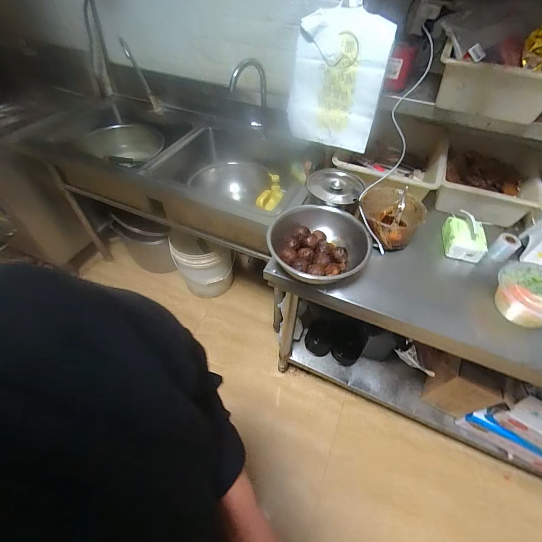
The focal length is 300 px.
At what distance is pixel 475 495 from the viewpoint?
1.158 m

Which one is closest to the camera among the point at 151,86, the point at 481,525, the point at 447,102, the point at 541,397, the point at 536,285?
the point at 536,285

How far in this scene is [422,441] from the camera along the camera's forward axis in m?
1.260

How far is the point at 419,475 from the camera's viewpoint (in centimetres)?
119.6

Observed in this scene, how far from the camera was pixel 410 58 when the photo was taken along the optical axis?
82.0 centimetres

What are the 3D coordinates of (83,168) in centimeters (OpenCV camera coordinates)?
(-75.8, -41.7, 121.6)

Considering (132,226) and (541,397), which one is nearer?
(541,397)

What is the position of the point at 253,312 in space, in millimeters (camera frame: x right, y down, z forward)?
(-98, 223, 1626)

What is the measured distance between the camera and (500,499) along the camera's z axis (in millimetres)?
1152

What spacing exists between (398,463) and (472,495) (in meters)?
0.276

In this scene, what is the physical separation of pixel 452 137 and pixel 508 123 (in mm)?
296

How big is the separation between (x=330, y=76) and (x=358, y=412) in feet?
4.213

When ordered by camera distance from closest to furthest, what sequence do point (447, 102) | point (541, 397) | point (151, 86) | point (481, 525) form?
point (447, 102)
point (541, 397)
point (481, 525)
point (151, 86)

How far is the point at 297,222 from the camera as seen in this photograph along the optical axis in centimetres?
87.9

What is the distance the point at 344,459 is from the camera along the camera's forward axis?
1.237m

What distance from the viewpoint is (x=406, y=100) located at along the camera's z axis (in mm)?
830

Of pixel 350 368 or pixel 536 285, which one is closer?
pixel 536 285

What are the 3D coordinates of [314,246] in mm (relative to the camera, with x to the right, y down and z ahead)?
(117, -68, 813)

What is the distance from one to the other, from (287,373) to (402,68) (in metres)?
1.250

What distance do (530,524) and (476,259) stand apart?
1078mm

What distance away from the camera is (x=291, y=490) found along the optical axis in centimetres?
110.2

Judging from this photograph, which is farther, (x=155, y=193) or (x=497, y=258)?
(x=155, y=193)

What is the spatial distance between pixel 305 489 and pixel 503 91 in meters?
1.348
